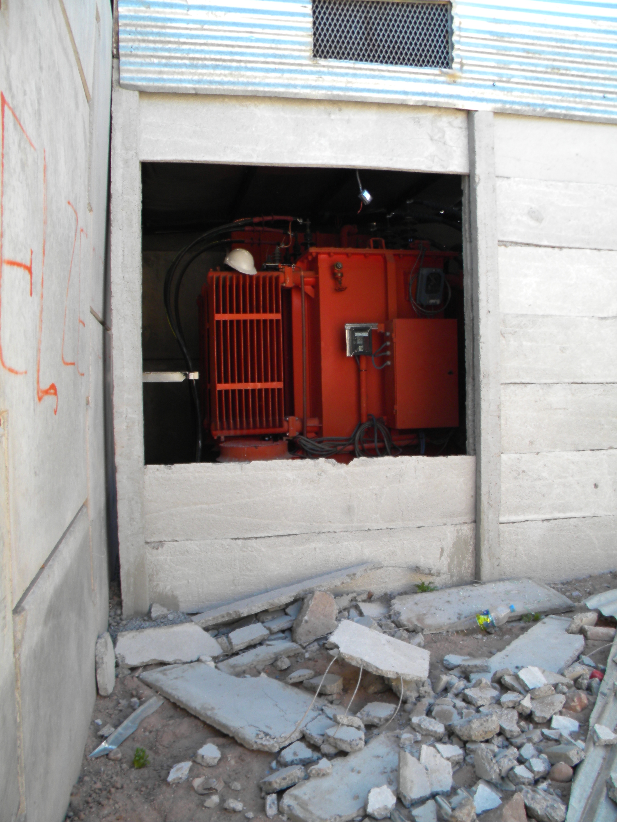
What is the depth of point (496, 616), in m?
2.980
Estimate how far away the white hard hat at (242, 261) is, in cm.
428.9
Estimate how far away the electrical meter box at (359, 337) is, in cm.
412.9
